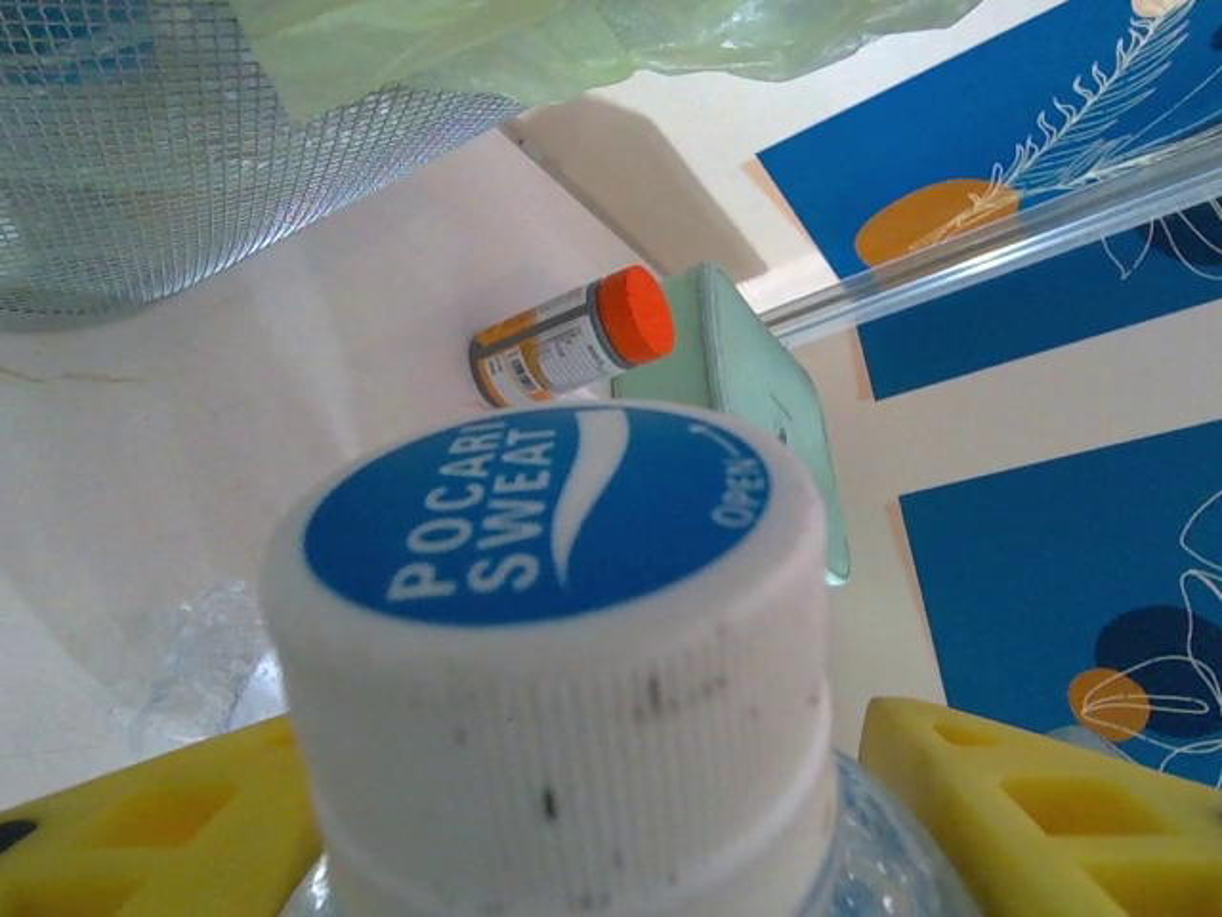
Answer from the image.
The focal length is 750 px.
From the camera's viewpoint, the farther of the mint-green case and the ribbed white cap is the mint-green case.
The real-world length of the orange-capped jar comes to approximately 5 inches.
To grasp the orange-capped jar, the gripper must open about 2 inches.
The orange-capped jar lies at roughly 15 inches from the camera.
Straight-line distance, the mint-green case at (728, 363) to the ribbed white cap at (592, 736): 20 inches.
